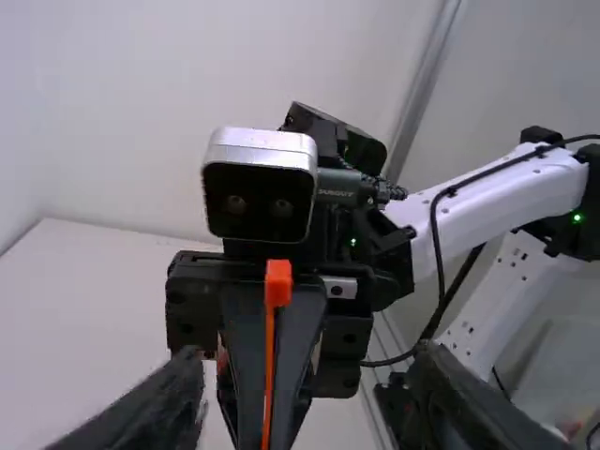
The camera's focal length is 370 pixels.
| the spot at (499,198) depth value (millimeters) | 317 |
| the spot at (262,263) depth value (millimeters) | 181 |
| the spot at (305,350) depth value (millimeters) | 140 |
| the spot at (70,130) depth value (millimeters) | 783 |
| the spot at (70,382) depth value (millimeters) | 509 |
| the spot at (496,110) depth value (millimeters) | 725 |
